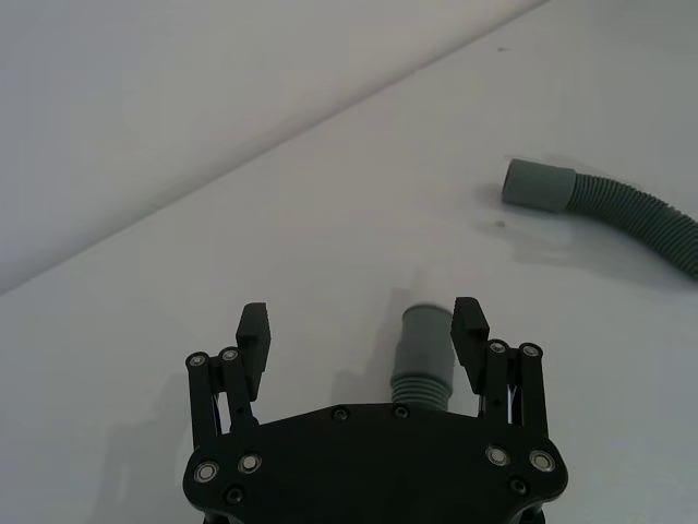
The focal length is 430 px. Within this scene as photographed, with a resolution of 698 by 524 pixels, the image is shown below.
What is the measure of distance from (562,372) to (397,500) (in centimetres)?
16.9

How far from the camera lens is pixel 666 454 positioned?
0.638ft

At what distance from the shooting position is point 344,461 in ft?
0.333

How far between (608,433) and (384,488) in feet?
0.530

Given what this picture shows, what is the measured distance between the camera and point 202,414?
0.128 metres

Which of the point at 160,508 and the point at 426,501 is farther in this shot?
the point at 160,508

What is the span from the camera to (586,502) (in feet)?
0.606

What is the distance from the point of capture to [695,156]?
1.004 feet

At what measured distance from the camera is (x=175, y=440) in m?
0.225

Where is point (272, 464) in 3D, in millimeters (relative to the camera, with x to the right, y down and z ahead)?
(-18, 47, 101)

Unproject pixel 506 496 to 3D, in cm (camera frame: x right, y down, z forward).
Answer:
(3.5, 5.0, 9.2)

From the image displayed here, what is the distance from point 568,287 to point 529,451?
18.5 cm

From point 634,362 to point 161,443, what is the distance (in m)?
0.253

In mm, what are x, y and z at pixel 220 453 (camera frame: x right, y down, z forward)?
(-31, 46, 104)

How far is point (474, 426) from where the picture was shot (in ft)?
0.356

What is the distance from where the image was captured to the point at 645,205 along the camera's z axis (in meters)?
0.258

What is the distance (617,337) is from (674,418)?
0.152 ft

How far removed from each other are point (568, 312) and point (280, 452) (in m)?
0.206

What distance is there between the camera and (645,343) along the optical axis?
231 millimetres

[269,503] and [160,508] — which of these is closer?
[269,503]
